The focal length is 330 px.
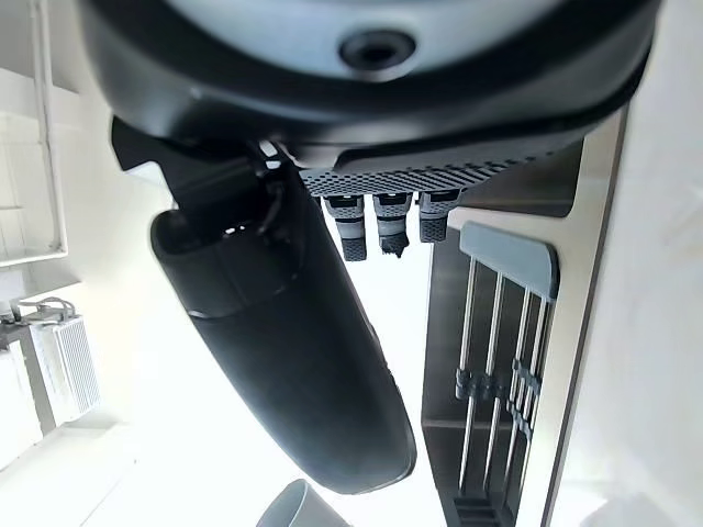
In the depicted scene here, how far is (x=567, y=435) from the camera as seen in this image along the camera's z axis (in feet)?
0.62

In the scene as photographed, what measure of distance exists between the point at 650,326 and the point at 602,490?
88 millimetres

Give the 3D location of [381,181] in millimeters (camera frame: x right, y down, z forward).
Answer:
(8, -25, 90)

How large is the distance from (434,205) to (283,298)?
0.12 m

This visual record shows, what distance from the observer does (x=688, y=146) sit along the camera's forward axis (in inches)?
4.88

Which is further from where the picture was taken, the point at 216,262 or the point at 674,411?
the point at 674,411

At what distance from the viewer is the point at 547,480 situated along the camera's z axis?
0.20 meters

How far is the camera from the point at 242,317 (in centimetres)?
6.7

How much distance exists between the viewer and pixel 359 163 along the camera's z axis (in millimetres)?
63

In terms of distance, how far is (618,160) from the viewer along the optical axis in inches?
6.26

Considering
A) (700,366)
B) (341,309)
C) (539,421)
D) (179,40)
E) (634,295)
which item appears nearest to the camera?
(179,40)

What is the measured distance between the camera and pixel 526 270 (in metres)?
0.24

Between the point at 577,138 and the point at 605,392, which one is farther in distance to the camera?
the point at 605,392

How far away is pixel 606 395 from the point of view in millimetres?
162

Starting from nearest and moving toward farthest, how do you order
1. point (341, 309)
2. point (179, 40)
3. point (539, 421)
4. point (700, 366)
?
point (179, 40)
point (341, 309)
point (700, 366)
point (539, 421)

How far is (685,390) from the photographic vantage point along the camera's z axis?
121 mm

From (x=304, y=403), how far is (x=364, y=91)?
6.0cm

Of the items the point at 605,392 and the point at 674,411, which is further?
the point at 605,392

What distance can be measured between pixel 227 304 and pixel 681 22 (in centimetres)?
19.7

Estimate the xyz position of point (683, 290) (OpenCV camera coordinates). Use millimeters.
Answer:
(125, 6, 124)

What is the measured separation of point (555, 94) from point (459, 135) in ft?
0.05

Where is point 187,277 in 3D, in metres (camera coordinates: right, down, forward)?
(-0.030, 0.001, 0.062)

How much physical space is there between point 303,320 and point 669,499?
16.4cm
